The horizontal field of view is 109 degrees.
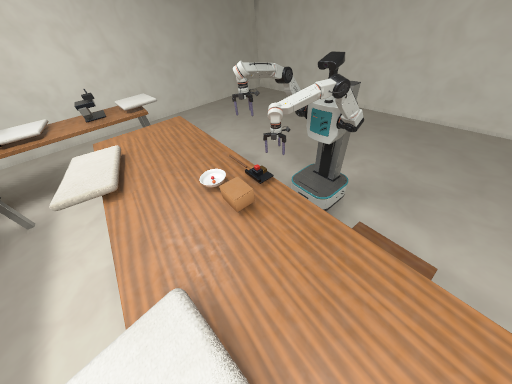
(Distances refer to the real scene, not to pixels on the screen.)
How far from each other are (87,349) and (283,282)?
1599 millimetres

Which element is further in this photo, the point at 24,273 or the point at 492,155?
the point at 492,155

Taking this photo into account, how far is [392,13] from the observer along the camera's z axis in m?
2.880

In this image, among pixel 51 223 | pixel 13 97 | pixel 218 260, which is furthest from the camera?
pixel 13 97

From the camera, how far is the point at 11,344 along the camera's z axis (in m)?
1.356

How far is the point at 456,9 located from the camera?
240.6 centimetres

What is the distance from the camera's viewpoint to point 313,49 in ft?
13.478

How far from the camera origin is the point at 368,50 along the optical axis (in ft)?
10.960

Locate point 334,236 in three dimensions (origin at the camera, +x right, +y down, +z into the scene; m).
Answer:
(0.377, 0.214, 0.872)

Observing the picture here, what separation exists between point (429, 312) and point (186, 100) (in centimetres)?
569.4

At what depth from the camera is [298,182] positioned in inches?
77.44

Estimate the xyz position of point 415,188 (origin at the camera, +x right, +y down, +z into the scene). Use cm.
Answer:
(182.5, -4.0, 207.9)

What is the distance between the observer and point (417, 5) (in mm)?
2646

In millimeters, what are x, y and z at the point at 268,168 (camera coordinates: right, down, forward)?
(182, -342, 2645)

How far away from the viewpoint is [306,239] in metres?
0.876

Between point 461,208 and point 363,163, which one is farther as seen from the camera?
point 363,163

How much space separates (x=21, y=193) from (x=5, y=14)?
2.726m

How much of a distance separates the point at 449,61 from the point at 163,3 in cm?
522.9

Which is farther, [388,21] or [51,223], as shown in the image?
[388,21]

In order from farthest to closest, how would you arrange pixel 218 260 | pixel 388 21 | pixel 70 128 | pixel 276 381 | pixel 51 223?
1. pixel 388 21
2. pixel 70 128
3. pixel 51 223
4. pixel 218 260
5. pixel 276 381

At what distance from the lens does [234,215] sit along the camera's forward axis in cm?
103.2

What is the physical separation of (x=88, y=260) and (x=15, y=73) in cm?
380.0

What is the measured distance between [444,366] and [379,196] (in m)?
1.793
